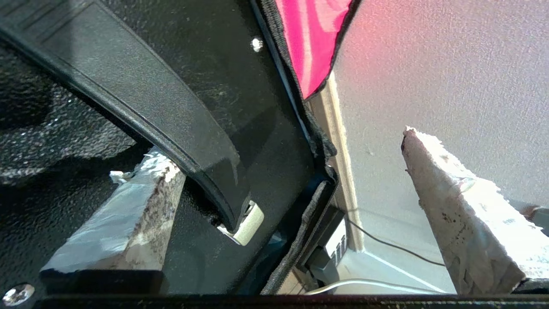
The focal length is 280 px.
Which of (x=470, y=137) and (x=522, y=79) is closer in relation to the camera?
(x=522, y=79)

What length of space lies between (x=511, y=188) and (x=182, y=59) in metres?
0.39

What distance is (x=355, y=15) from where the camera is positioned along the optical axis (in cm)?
28.8

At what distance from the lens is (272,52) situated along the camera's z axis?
168 millimetres

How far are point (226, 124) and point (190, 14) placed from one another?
57 mm

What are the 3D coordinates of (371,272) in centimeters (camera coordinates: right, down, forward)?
(24.4, 29.4, 70.1)

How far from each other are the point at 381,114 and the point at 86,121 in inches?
13.37

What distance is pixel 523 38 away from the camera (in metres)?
0.22

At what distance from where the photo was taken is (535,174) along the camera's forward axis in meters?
0.30

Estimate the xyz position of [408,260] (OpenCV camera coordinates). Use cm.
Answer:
(30.5, 23.9, 63.4)

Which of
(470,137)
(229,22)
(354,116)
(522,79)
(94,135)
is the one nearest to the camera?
(94,135)

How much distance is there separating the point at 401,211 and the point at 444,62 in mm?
309

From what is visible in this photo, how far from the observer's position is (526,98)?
25.0 centimetres

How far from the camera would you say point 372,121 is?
383 mm

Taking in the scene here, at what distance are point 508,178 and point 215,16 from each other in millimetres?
367

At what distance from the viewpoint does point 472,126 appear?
0.988 ft

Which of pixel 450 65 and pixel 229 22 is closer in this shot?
pixel 229 22

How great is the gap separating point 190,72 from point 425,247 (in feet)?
1.91

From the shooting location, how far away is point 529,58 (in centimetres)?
22.8

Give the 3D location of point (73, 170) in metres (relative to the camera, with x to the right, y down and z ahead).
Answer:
(-0.076, 0.005, 0.102)

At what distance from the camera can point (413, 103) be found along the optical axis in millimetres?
325

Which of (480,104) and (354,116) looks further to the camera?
(354,116)

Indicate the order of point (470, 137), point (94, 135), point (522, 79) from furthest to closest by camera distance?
point (470, 137)
point (522, 79)
point (94, 135)
